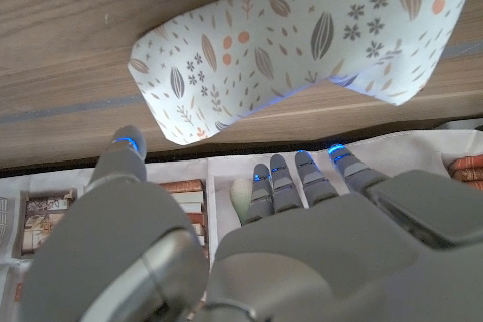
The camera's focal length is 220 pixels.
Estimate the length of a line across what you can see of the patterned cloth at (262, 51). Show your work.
Real size ≈ 18.9 cm
Endpoints: (132, 76), (458, 15)
Size in the image = √((458 - 132)² + (76 - 15)²) = 332 px
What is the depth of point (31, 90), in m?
0.23
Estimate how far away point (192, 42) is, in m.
0.15
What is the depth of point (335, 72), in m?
0.11
